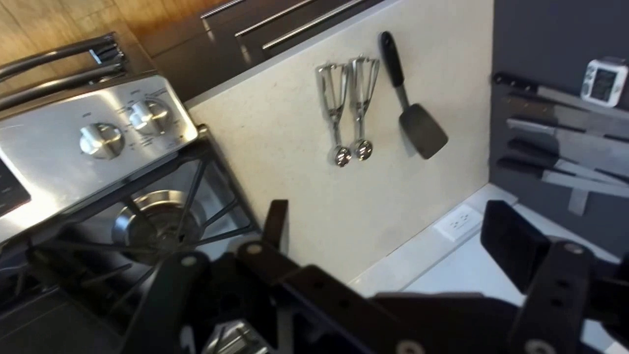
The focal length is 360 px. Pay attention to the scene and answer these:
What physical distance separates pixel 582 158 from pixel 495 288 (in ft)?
1.14

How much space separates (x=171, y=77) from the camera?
0.72 meters

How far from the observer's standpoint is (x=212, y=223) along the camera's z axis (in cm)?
65.4

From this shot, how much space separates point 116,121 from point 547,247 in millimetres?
531

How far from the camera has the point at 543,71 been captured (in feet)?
2.44

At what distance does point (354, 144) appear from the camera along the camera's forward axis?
2.401ft

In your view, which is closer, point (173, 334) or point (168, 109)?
point (173, 334)

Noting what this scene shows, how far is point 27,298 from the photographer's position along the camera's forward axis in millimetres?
525

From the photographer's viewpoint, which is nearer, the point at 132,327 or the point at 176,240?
the point at 132,327

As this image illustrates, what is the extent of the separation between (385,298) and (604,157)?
32.95 inches

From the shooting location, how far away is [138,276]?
2.072 feet

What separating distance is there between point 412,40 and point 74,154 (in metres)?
0.60

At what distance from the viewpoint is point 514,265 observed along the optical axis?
13.5 centimetres

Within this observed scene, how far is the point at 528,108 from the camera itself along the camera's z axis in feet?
2.67

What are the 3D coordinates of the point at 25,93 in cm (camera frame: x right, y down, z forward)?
(-44.3, -13.0, 54.9)

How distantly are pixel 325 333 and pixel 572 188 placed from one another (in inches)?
37.46

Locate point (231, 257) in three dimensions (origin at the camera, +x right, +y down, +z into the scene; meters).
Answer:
(-0.028, 0.026, 0.120)

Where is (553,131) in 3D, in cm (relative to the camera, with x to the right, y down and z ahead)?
(51.7, -10.4, 78.7)

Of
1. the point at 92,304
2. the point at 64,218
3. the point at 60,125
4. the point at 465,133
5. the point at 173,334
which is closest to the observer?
the point at 173,334

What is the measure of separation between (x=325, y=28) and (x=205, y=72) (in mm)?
238

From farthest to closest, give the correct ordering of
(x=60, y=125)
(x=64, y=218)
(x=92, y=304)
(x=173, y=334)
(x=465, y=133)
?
(x=465, y=133)
(x=92, y=304)
(x=64, y=218)
(x=60, y=125)
(x=173, y=334)

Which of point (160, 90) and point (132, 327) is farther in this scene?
point (160, 90)

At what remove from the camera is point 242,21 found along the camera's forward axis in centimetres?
90.3
